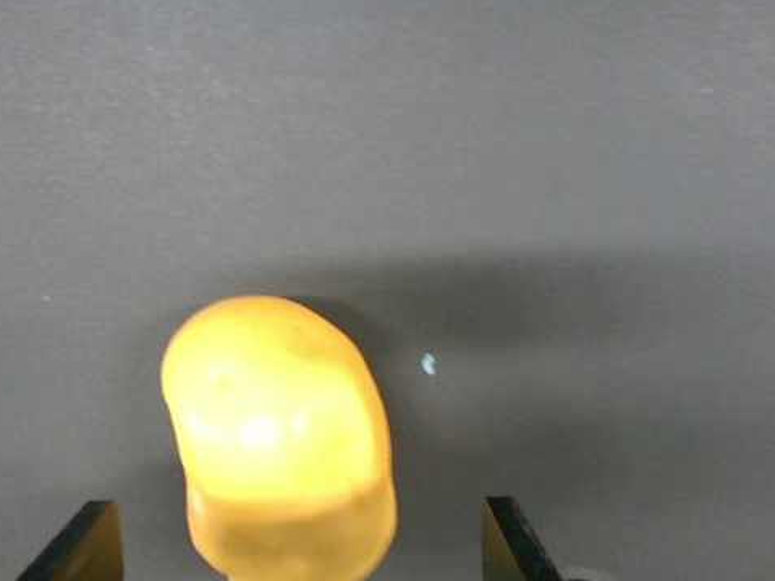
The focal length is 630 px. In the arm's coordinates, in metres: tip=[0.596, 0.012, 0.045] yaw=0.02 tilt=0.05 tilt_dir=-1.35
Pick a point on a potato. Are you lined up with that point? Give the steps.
Potato: at (280, 452)
Going straight down, the gripper lands at: (303, 540)
Error right in the image ≈ -0.005 m
Error up in the image ≈ 0.025 m
Image right, in the arm's axes = (cos(yaw), sin(yaw)) = (cos(0.02), sin(0.02)) = (1.000, 0.020)
Image up, in the arm's axes = (-sin(yaw), cos(yaw)) = (-0.020, 1.000)
Move = error right × image right + error up × image up = -0.005 × (1.000, 0.020) + 0.025 × (-0.020, 1.000) = (-0.005, 0.025) m
New position = tip + move = (0.596, 0.012) + (-0.005, 0.025) = (0.591, 0.037) m
Length of the move = √((-0.005)² + 0.025²) = 0.025 m
Lined up (within 0.02 m)? 0.025 ≥ 0.02, so no
